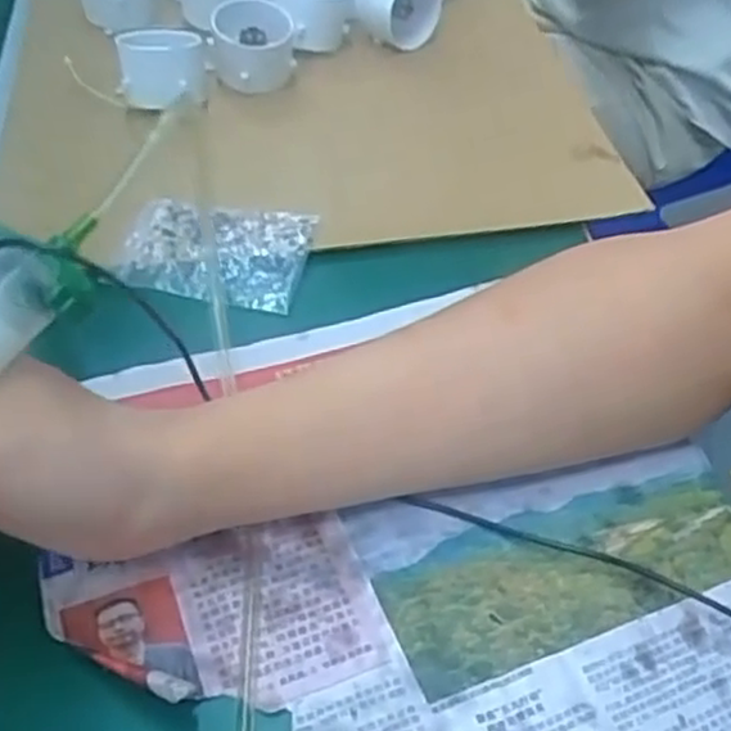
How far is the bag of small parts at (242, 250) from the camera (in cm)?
48.0
